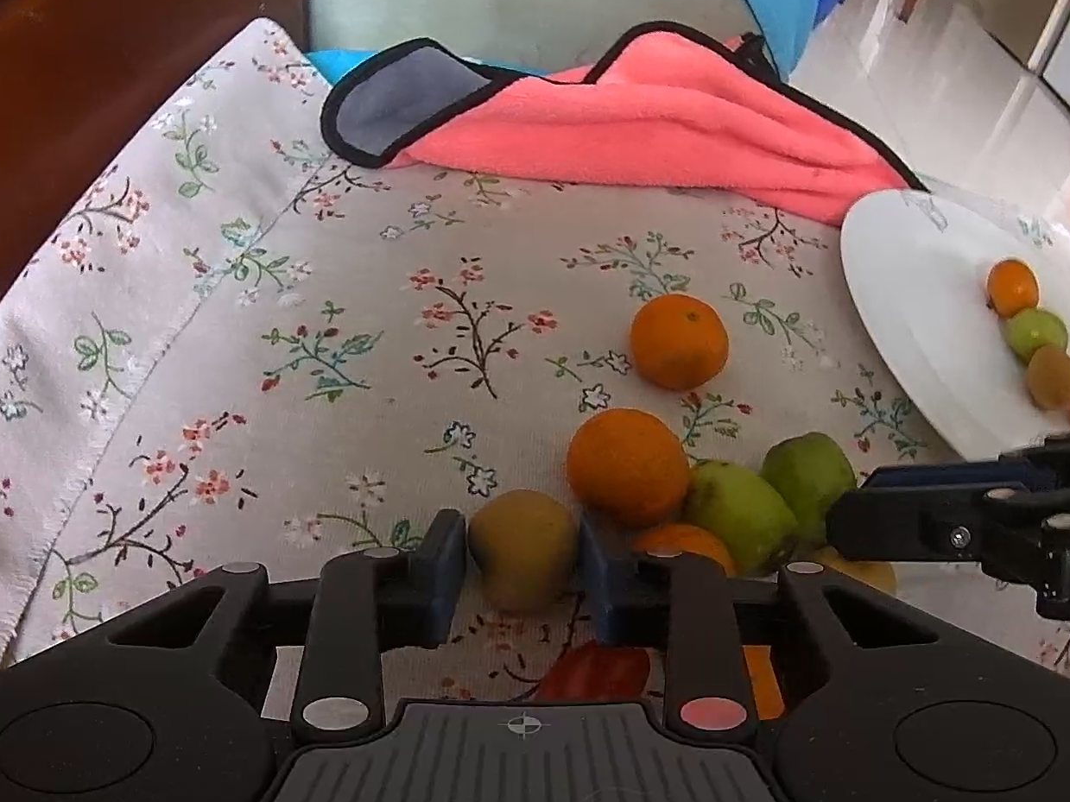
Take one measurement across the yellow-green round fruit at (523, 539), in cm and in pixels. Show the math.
Real span ≈ 3.1 cm
Edges: (523, 489), (523, 614)
Span in pixels = 614 - 489 = 125 px
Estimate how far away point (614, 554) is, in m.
0.12
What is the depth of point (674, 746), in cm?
5.4
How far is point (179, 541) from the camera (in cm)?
15.8
